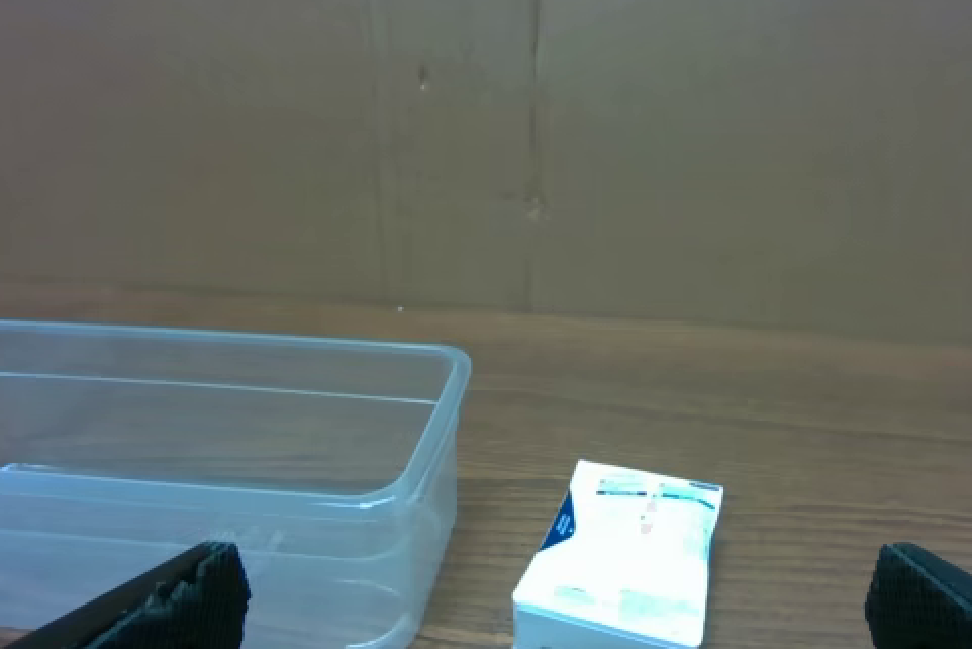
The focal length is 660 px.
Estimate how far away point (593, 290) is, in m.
0.641
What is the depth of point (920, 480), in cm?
41.7
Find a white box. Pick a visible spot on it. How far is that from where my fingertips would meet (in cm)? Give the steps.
Where the fingertips would meet: at (546, 580), depth ≈ 9.5 cm
White box: at (609, 595), depth ≈ 28.1 cm
Ahead = object depth - fingertip depth = 28.1 - 9.5 = 18.6 cm
Right of the fingertips ≈ 2.7 cm
Down from the fingertips ≈ 7.5 cm
Total distance = sqrt(ahead^2 + right^2 + down^2) = sqrt(18.6^2 + 2.7^2 + 7.5^2) = 20.2 cm
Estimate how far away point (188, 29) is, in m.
0.592
